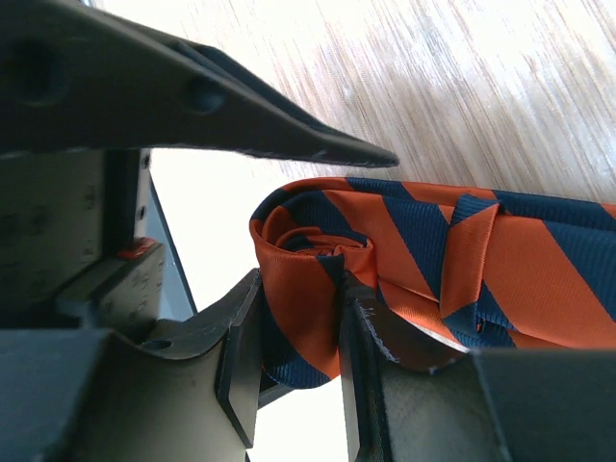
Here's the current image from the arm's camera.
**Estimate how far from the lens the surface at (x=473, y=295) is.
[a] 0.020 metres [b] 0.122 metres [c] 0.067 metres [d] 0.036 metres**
[b] 0.122 metres

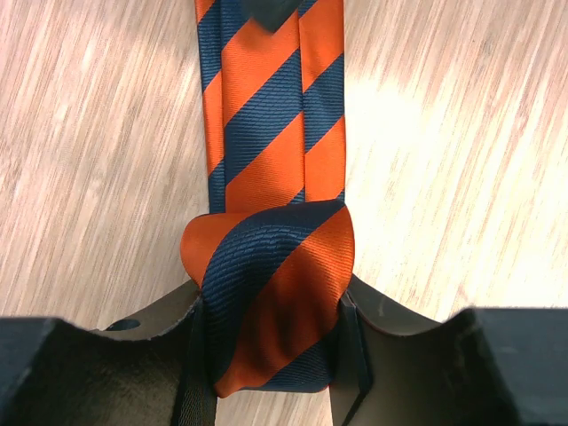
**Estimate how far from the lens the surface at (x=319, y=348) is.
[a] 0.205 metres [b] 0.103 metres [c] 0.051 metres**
[b] 0.103 metres

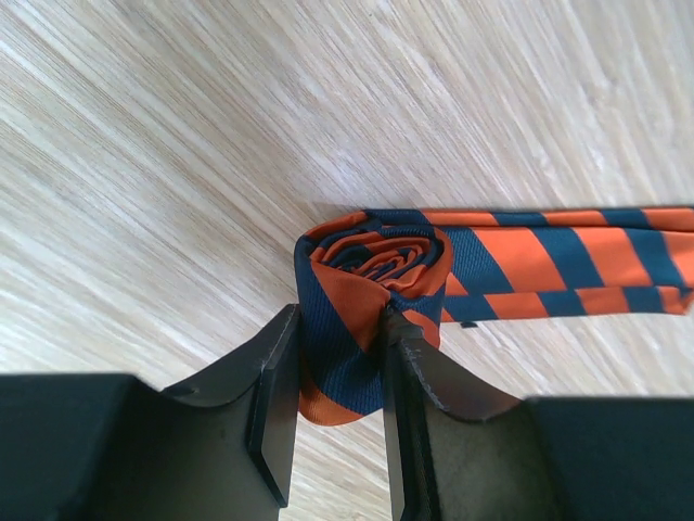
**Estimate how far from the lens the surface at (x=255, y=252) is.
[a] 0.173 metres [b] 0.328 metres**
[a] 0.173 metres

